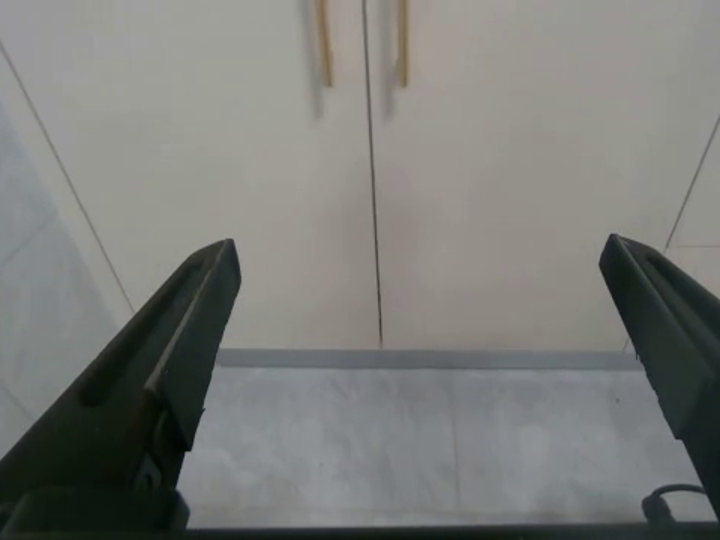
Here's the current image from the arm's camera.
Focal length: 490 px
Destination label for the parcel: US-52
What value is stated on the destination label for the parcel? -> US-52
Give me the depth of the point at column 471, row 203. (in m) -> 0.631
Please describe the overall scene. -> The photo shows a pair of pale cabinet doors with slender vertical handles, standing above a grey tiled floor. Two dark gripper fingers extend into view from the left and right sides. A short section of dark cable is visible near the lower right corner.
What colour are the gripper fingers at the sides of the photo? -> The gripper fingers are black.
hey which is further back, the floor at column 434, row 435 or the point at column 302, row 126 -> floor at column 434, row 435
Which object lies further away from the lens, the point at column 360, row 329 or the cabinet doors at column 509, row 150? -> point at column 360, row 329
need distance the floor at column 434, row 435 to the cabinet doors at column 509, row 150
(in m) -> 0.482
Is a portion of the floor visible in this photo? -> Yes, it is.
